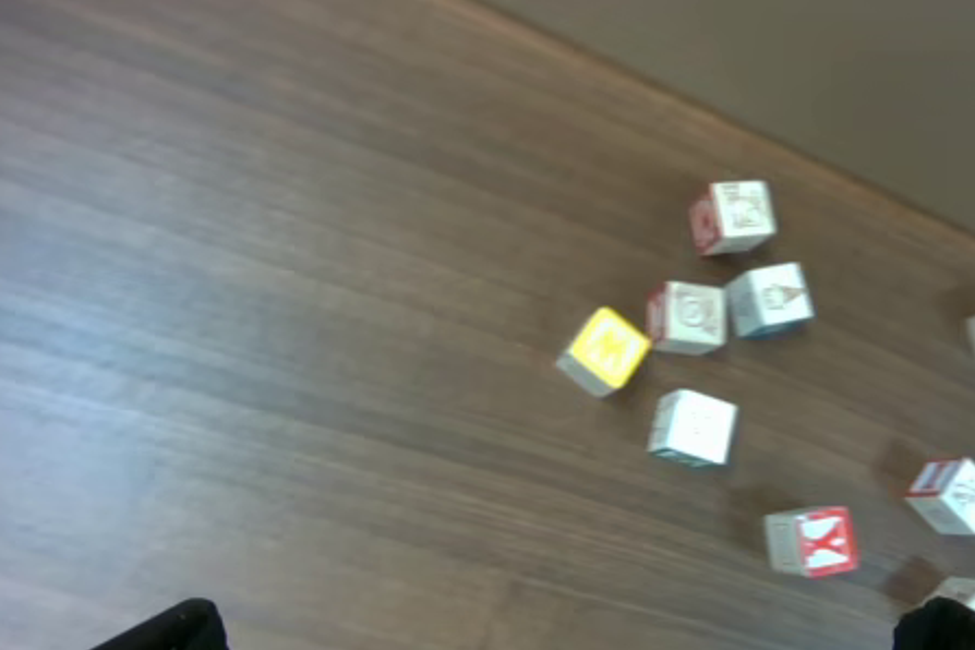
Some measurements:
The pale cube at (771, 297) stays put; if you carried the plain cube at (954, 496) there, would you move it right or left across the image?
Answer: left
Hey, if I nudge the gripper 500 mm forward, are the fingertips going to end up past the plain cube at (954, 496)?
Answer: yes
In the image, should the pale cube at (771, 297) move up or down to reach the plain cube at (954, 496)?
Answer: down
